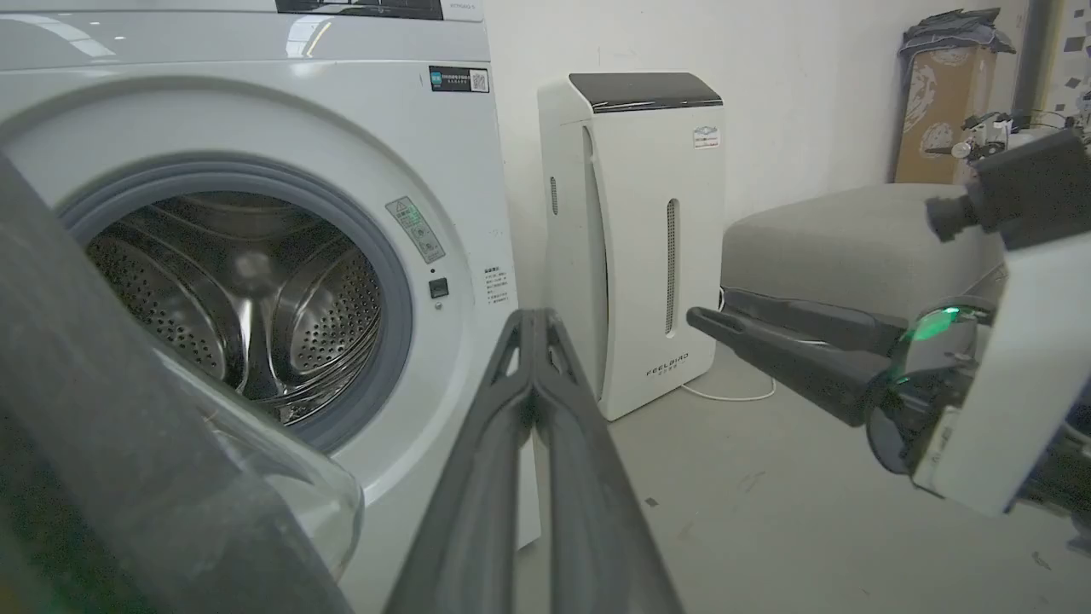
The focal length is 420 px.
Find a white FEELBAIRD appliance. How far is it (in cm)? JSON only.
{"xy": [631, 122], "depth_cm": 76.9}
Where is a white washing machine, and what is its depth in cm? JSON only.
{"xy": [251, 139], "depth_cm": 37.2}
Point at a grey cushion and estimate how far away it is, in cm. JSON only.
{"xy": [842, 248], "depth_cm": 104.6}
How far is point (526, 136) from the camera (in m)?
1.05
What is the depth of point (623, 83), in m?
0.80
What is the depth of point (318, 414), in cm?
47.9
